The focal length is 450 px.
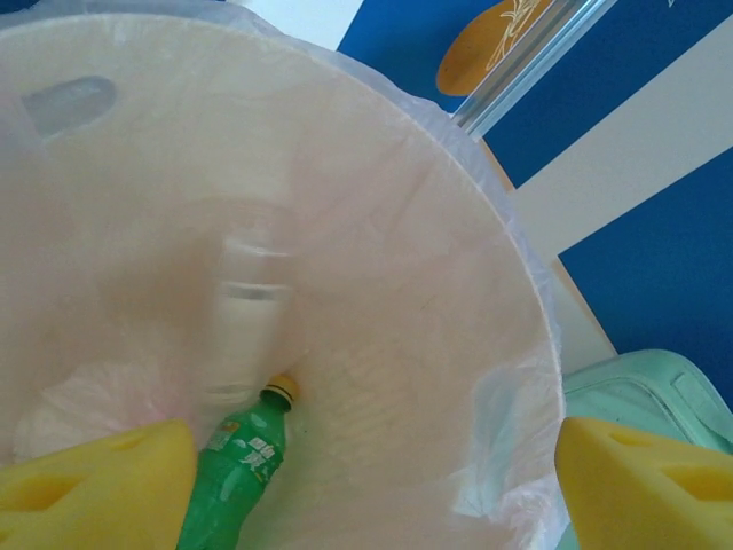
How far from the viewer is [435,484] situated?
24.7 centimetres

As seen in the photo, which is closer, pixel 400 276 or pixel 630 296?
pixel 400 276

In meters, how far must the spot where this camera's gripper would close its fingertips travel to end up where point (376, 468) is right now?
0.224

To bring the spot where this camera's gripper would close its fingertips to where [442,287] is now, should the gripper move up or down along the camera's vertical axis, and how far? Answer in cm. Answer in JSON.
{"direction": "up", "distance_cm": 2.7}

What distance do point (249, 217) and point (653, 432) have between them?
0.391 meters

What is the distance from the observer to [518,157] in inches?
24.93

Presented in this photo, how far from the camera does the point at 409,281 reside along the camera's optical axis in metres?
0.292

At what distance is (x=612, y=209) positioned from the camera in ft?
1.820

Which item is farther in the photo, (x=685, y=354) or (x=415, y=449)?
(x=685, y=354)

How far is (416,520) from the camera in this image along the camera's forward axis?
237 millimetres

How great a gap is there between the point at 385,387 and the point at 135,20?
0.250 metres

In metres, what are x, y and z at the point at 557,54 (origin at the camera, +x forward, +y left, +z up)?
(0.565, -0.240, 0.278)

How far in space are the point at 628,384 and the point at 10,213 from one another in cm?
47.0

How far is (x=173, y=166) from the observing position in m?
0.264

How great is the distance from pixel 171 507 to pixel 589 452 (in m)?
0.078

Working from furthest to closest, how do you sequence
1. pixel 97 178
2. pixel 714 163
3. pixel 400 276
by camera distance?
pixel 714 163 > pixel 400 276 > pixel 97 178

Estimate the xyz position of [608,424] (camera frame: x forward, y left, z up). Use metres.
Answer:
(0.085, -0.046, -0.029)

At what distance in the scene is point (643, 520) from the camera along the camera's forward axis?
6.5 cm

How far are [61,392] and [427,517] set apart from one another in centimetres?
28.6

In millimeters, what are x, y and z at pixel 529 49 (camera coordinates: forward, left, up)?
(568, -207, 286)

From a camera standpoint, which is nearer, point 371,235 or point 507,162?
point 371,235

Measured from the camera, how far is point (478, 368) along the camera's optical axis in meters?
0.251

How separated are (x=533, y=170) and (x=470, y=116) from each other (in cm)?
11.9

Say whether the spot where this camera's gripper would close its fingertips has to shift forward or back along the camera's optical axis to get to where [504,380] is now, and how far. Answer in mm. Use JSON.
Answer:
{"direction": "forward", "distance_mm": 138}

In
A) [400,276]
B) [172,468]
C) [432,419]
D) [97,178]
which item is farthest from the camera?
[400,276]

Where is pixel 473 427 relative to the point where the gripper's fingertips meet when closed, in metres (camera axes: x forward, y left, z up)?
(0.146, -0.055, -0.047)

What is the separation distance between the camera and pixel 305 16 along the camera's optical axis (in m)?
0.400
